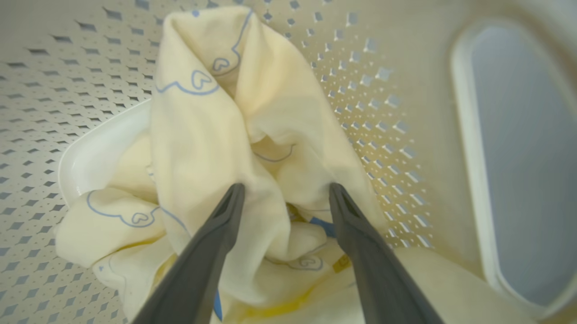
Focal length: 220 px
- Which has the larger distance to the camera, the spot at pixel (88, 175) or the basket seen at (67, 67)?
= spot at pixel (88, 175)
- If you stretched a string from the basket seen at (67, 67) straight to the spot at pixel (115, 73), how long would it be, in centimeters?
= 2.3
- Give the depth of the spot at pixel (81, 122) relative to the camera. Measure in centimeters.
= 15.8
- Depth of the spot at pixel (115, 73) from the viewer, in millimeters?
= 131
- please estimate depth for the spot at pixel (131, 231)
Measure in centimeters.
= 14.5
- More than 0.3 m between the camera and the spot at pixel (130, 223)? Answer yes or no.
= No
